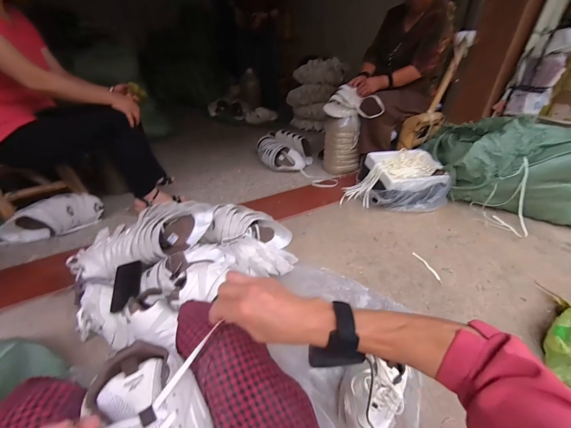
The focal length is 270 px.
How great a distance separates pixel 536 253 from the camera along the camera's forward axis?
45.78 inches

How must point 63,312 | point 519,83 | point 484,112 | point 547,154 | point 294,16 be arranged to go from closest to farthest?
point 63,312, point 547,154, point 519,83, point 484,112, point 294,16

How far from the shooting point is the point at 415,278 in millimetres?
1053

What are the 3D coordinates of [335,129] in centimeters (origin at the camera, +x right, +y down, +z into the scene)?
(26.5, -44.8, 143.9)

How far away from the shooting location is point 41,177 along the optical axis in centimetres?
109.7

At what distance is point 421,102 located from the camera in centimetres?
141.6

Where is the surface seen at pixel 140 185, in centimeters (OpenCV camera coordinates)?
(-61.5, -12.0, 115.8)

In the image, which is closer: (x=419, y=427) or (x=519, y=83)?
(x=419, y=427)

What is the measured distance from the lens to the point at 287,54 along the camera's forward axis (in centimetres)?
240.2

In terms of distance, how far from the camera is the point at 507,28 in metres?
1.360

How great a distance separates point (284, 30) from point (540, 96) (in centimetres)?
185.6

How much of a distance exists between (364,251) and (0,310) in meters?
1.265

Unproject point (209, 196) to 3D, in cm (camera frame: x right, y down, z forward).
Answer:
(-37.6, -8.8, 135.5)

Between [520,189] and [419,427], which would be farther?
[520,189]

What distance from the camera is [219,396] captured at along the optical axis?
36.1 centimetres

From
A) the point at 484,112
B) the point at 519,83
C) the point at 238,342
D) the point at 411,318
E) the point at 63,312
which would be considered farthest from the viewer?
the point at 484,112

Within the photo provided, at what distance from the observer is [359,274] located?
1027 millimetres

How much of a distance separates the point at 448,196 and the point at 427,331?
1.241 m

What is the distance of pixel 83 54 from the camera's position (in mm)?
1759

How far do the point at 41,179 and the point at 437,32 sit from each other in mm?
1843

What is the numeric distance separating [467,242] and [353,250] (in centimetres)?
55.1

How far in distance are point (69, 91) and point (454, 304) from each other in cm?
151.9

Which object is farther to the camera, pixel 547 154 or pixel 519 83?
pixel 519 83
